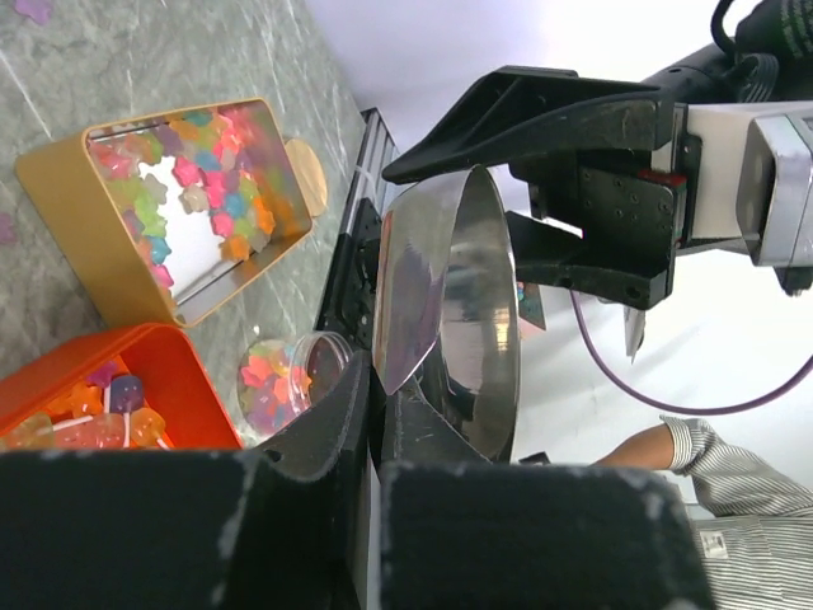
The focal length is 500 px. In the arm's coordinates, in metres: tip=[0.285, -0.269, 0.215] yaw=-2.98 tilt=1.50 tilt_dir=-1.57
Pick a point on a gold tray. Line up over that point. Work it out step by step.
Gold tray: at (64, 217)
Where the gripper would land: left of the picture
Offset right in the picture: about -0.015 m (measured parallel to the ground, though from here the point appears right of the landing spot)
Offset up in the picture: about 0.110 m
Picture right, in the arm's axes = (cos(yaw), sin(yaw)) = (cos(-2.98), sin(-2.98)) = (-0.987, -0.161)
Picture up, in the arm's axes = (-sin(yaw), cos(yaw)) = (0.161, -0.987)
Move = offset right * picture right + offset up * picture up = -0.015 * (-0.987, -0.161) + 0.110 * (0.161, -0.987) = (0.033, -0.106) m
Target = tip + move = (0.285, -0.269) + (0.033, -0.106) = (0.318, -0.375) m
Length of the move = sqrt(0.033^2 + (-0.106)^2) = 0.111 m
Lined up to begin with (within 0.02 m)? 0.111 >= 0.02, so no
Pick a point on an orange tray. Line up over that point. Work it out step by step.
Orange tray: at (178, 381)
Where the gripper would land: left of the picture
Offset right in the picture: about 0.066 m
Offset up in the picture: about 0.044 m
Picture right, in the arm's axes = (cos(yaw), sin(yaw)) = (cos(-2.98), sin(-2.98)) = (-0.987, -0.161)
Picture up, in the arm's axes = (-sin(yaw), cos(yaw)) = (0.161, -0.987)
Move = offset right * picture right + offset up * picture up = 0.066 * (-0.987, -0.161) + 0.044 * (0.161, -0.987) = (-0.058, -0.054) m
Target = tip + move = (0.285, -0.269) + (-0.058, -0.054) = (0.227, -0.323) m
Length of the move = sqrt((-0.058)^2 + (-0.054)^2) = 0.079 m
Lined up to begin with (within 0.02 m)? 0.079 >= 0.02, so no
